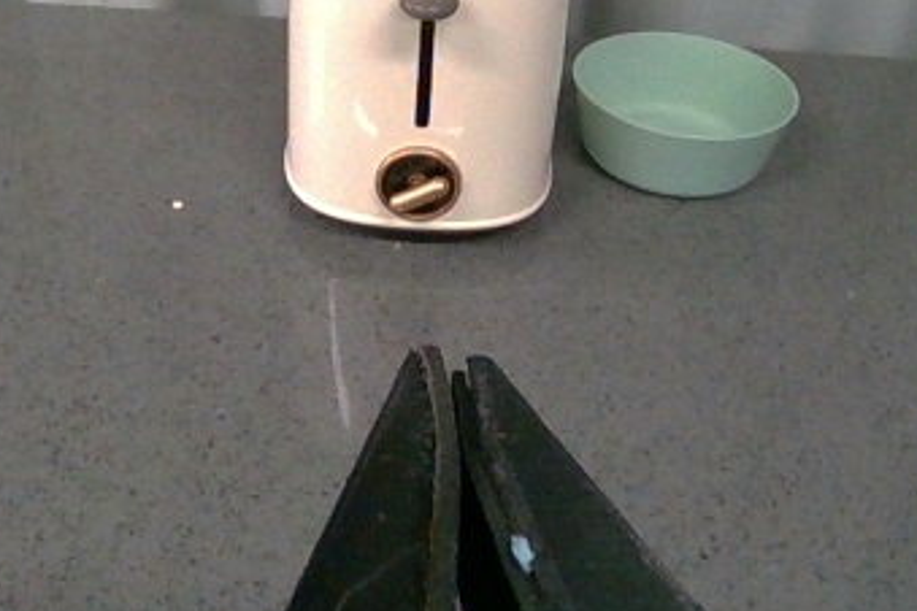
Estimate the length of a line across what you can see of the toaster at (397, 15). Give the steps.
Physical size: about 12.2 cm
Opposite edges: (291, 13), (567, 20)
Size in pixels = sqrt((567 - 291)^2 + (20 - 13)^2) = 276 px
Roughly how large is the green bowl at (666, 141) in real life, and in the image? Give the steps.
Physical size: about 11.3 cm
Opposite edges: (580, 114), (793, 114)
Size in pixels = 793 - 580 = 213 px
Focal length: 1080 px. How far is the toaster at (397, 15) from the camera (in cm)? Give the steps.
Depth = focal length * physical size / size in pixels = 1080 * 12.2 / 276 = 47.7 cm
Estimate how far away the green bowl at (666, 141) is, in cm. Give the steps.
Depth = focal length * physical size / size in pixels = 1080 * 11.3 / 213 = 57.3 cm
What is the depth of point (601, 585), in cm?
6.9
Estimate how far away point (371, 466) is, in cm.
8.1
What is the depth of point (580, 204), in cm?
56.7
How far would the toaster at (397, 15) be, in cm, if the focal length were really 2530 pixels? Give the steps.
Depth = focal length * physical size / size in pixels = 2530 * 12.2 / 276 = 111.8 cm
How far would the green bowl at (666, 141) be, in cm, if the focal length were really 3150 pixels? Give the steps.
Depth = focal length * physical size / size in pixels = 3150 * 11.3 / 213 = 167.1 cm
